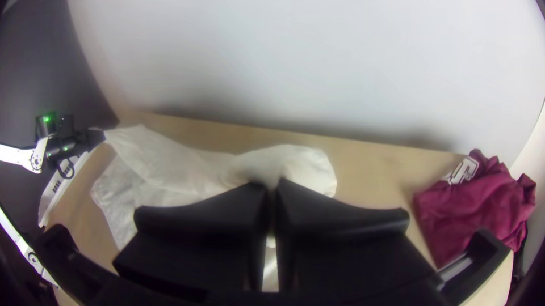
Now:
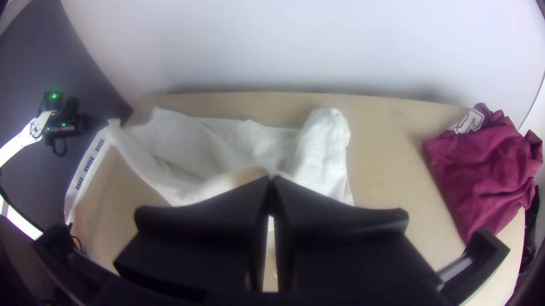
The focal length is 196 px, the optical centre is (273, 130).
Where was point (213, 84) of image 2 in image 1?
[201, 110]
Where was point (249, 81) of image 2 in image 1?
[237, 111]
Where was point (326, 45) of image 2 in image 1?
[320, 83]
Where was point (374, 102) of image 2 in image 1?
[365, 148]
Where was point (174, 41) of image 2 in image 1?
[166, 58]
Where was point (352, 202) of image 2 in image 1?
hidden
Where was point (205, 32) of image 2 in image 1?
[198, 55]
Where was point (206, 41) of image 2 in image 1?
[198, 64]
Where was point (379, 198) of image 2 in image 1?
hidden
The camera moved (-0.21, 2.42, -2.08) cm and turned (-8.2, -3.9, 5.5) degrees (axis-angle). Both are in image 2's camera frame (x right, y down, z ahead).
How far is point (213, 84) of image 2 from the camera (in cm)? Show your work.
Match in image 1: (201, 110)
Lens distortion: small
With the camera's turn undone = (201, 110) rotated by (8.2, 3.9, -5.5) degrees = (211, 88)
Parallax in y = 88 − 84 = 4 px, too small to triangulate
Depth by eye ≈ 68.6 cm
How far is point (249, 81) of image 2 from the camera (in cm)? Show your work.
Match in image 1: (237, 111)
Lens distortion: small
With the camera's turn undone = (237, 111) rotated by (8.2, 3.9, -5.5) degrees = (247, 85)
Parallax in y = 85 − 81 = 4 px, too small to triangulate
Depth by eye ≈ 61.0 cm
